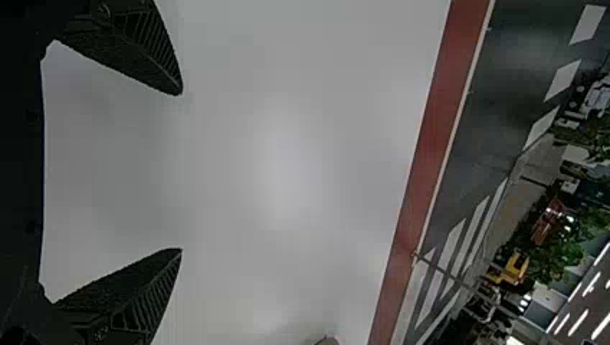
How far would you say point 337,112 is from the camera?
34.6 centimetres

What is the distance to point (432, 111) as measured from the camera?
242.3cm

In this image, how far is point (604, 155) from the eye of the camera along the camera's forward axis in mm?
6921

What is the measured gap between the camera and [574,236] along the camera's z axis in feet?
25.742

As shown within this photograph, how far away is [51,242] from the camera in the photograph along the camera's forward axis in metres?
0.199

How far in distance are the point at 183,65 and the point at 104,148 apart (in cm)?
7.5

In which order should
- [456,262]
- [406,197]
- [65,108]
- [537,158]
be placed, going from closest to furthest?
1. [65,108]
2. [406,197]
3. [456,262]
4. [537,158]

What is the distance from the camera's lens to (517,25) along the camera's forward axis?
2966 mm

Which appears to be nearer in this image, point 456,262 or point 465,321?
point 456,262

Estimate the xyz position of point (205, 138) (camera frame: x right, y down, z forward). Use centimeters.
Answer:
(-8.0, -2.6, 24.7)

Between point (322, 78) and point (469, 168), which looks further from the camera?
point (469, 168)

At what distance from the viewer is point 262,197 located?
32.0 cm

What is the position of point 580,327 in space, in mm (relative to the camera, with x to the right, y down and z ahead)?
(6760, 3833, 7596)

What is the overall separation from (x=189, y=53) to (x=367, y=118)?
236 mm

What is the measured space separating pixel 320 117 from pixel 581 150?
987.5cm

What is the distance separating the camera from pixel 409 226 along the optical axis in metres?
3.067

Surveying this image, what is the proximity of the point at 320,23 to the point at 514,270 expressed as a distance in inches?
346.22

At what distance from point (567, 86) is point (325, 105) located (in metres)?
8.191

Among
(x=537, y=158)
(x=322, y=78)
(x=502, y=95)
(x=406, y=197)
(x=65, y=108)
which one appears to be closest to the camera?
(x=65, y=108)

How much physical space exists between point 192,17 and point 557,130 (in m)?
9.034

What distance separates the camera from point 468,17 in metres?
2.235

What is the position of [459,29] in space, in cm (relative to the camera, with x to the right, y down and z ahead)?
(110.7, -101.8, 221.4)

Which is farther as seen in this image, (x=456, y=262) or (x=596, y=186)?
(x=596, y=186)
